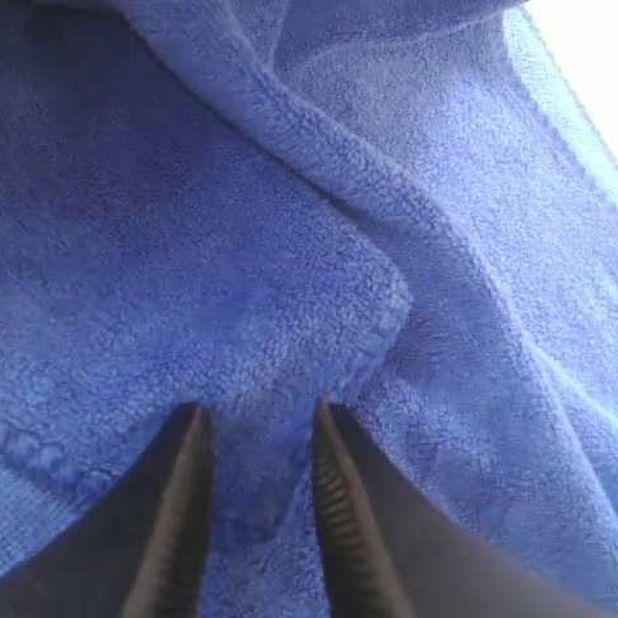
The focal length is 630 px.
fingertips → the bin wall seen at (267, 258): not in frame
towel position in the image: (229, 232)
